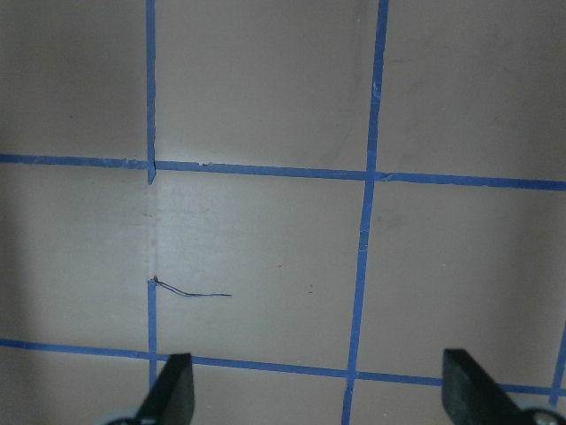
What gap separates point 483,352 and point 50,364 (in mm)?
538

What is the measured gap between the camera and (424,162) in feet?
1.442

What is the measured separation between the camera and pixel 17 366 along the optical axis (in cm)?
53.2

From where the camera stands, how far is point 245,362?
506 millimetres

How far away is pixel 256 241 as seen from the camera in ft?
1.552

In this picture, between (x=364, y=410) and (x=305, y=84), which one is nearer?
(x=305, y=84)

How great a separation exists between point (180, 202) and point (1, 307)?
278mm

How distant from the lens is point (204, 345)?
505 millimetres

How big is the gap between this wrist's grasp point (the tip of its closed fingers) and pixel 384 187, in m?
0.316

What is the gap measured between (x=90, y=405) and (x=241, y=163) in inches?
14.99

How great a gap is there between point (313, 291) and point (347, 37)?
0.917ft

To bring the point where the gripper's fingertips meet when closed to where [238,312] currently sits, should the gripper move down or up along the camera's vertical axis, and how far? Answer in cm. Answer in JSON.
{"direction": "down", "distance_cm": 6.1}

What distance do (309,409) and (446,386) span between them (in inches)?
16.27

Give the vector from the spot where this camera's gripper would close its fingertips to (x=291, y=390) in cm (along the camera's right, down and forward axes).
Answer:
(-0.3, 16.1, 34.8)

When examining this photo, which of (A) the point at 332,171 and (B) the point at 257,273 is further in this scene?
(B) the point at 257,273

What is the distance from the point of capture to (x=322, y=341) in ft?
1.612

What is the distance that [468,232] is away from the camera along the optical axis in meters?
0.451

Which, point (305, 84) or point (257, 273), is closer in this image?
point (305, 84)

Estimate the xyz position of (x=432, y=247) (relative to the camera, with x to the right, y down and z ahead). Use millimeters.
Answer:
(166, 37, 457)

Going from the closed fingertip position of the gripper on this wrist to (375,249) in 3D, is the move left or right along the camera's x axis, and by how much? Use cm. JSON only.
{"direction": "right", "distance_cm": 9.1}

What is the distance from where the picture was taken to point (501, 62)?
413mm

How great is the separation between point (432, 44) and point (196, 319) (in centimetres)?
40.3

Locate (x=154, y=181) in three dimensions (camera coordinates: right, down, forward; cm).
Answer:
(-14.8, -3.8, 46.9)

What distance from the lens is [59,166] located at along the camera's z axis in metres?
0.476

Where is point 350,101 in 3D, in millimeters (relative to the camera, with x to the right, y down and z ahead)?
(70, -119, 433)
